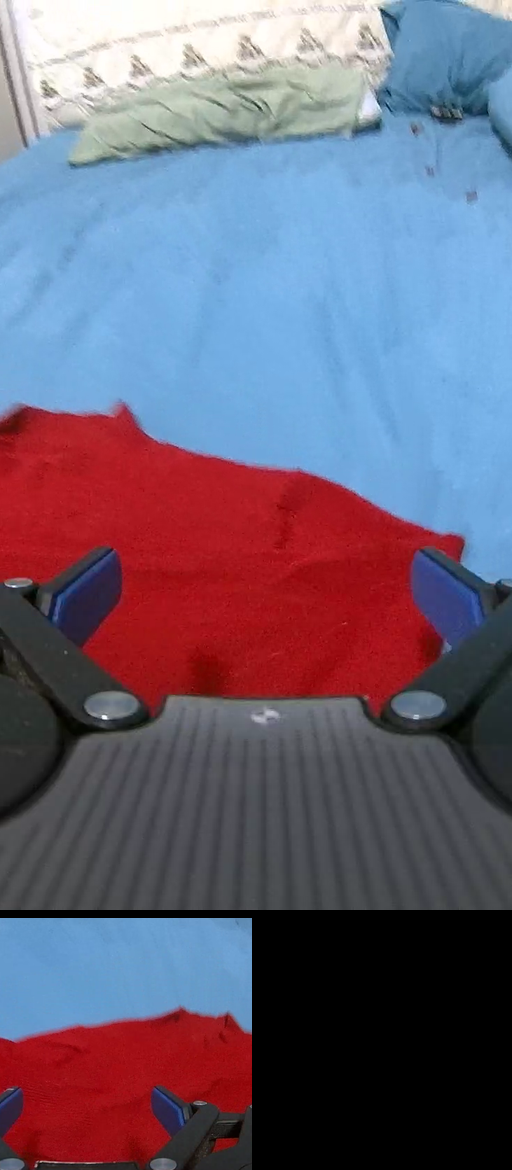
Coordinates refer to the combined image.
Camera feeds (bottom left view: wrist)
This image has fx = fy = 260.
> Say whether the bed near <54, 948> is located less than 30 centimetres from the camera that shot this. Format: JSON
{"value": false}
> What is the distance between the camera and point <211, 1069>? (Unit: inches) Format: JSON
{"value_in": 11.6}
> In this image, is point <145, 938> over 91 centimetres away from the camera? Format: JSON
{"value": false}
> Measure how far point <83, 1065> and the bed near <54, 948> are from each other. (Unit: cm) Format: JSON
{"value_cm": 28.1}
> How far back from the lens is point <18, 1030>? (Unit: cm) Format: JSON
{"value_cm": 29.4}
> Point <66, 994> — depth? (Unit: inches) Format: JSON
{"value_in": 14.0}
